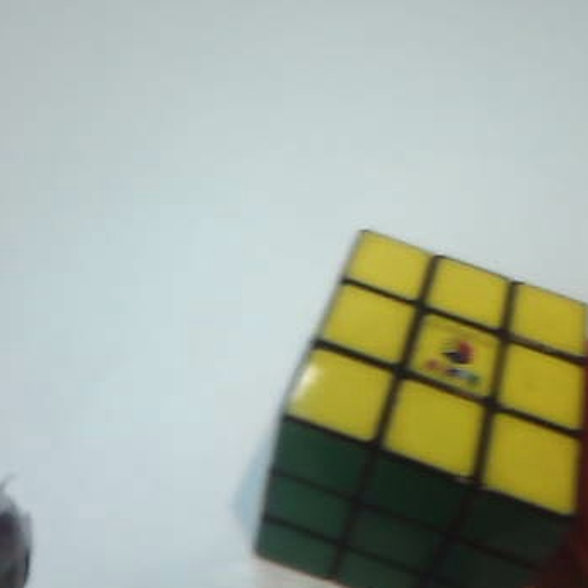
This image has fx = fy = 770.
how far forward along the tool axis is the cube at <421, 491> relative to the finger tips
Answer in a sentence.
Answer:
In the gripper's forward direction, the gap from the tips to the cube at <421, 491> measures 38 millimeters.
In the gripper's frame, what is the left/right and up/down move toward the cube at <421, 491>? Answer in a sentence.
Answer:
To line the gripper up with the cube at <421, 491> in its own frame, it should move 14 millimeters right and 32 millimeters down.
